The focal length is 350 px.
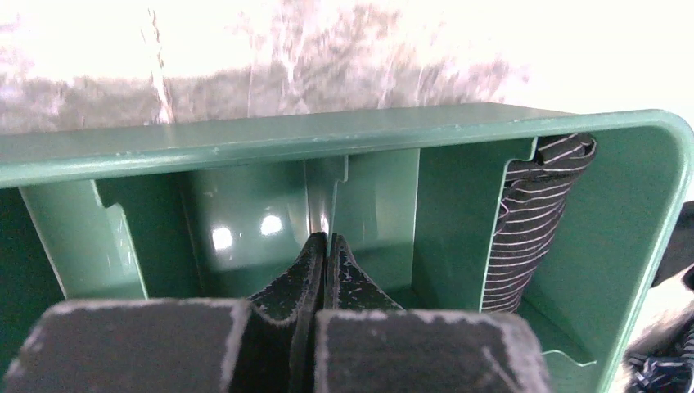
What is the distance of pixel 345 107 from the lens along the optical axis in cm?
16.5

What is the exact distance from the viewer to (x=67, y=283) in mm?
161

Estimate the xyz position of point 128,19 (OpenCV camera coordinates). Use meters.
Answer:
(-0.081, -0.067, 0.131)

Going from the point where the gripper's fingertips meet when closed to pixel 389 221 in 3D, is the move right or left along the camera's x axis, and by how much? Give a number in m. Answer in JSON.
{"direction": "right", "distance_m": 0.030}

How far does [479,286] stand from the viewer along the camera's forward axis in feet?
0.476

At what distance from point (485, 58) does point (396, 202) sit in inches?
3.32

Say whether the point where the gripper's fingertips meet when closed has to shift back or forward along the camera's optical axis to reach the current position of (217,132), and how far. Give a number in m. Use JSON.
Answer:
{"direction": "back", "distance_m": 0.042}

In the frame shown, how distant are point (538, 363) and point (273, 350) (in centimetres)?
3.1

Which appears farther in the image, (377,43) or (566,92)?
(566,92)

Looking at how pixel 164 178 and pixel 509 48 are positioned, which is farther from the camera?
pixel 509 48

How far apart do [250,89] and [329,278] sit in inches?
3.78

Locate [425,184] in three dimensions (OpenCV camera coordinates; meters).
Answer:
(0.040, -0.007, 0.178)

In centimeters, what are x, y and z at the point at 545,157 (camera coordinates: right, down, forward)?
(7.3, -1.5, 12.8)

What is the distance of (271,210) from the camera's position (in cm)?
17.3

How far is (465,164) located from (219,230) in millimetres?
117

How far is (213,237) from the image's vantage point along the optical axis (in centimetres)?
17.1

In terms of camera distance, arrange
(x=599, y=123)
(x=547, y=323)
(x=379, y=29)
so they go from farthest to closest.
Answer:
(x=547, y=323) → (x=379, y=29) → (x=599, y=123)

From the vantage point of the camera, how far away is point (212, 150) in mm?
78

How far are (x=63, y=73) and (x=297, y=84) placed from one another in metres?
0.089

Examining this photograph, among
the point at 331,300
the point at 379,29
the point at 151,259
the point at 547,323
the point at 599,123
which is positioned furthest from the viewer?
the point at 547,323

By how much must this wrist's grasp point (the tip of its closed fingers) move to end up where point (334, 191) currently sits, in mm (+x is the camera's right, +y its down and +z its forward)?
(1, -21, 16)

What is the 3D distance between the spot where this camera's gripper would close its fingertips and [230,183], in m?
0.055

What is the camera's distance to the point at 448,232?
0.163 m

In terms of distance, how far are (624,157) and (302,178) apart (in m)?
0.132

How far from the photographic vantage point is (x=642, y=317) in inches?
11.92

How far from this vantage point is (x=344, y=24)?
151 millimetres

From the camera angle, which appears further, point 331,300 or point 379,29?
point 379,29
